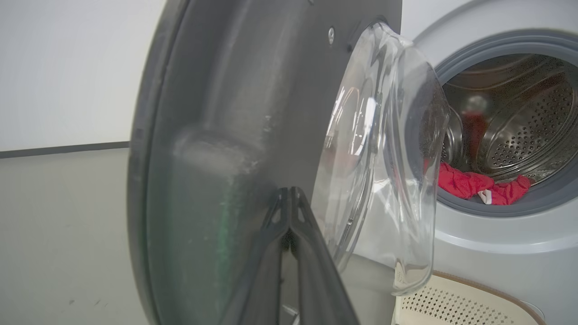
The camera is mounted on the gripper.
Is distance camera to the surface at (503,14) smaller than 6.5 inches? No.
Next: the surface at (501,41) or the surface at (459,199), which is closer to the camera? That would be the surface at (501,41).
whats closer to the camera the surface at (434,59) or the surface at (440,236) The surface at (434,59), I think.
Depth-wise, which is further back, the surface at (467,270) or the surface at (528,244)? That's the surface at (467,270).
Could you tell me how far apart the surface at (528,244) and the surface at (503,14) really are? That's roughly 16.5 inches.
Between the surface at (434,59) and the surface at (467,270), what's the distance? Around 17.8 inches.
